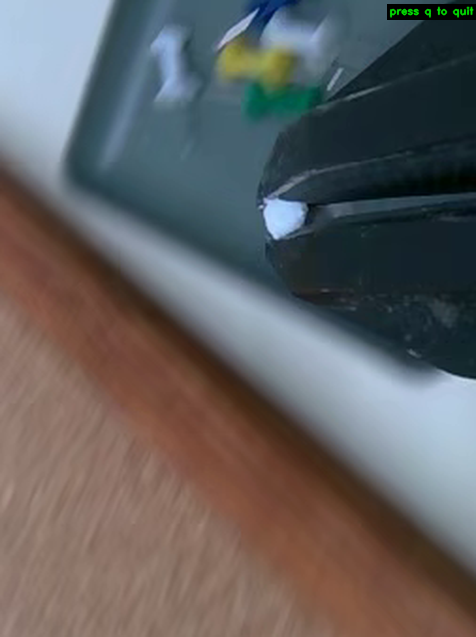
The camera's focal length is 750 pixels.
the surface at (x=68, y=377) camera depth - 15.7 cm.
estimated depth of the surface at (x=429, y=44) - 6.6 cm.
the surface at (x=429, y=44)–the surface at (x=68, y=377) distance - 11.2 cm.
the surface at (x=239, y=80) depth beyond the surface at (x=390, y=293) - 8.6 cm.
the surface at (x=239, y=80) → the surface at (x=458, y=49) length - 9.7 cm.
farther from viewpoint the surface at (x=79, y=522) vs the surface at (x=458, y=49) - The surface at (x=79, y=522).
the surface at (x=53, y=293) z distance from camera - 16.0 cm.
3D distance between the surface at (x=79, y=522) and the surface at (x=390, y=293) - 10.6 cm.
